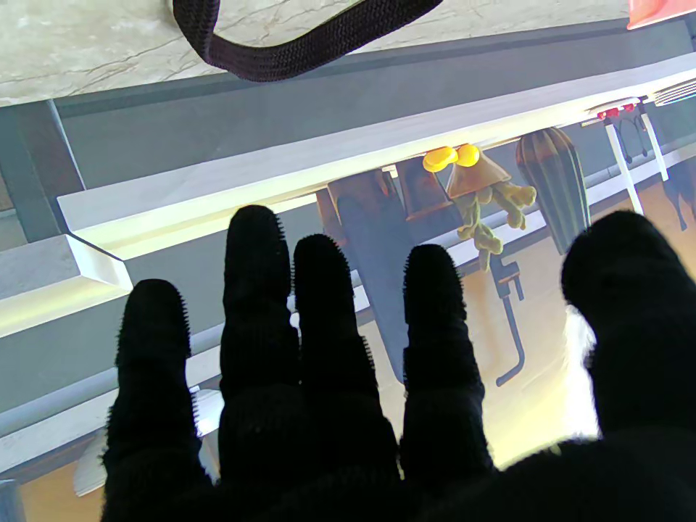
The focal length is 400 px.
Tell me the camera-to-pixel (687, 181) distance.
It's about 778 mm away.
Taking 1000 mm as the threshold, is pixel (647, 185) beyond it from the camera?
no
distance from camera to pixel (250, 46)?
348 mm, roughly.
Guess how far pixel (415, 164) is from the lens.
About 501 mm from the camera.
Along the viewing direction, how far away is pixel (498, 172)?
Depth: 562 mm.
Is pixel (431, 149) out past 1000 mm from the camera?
no
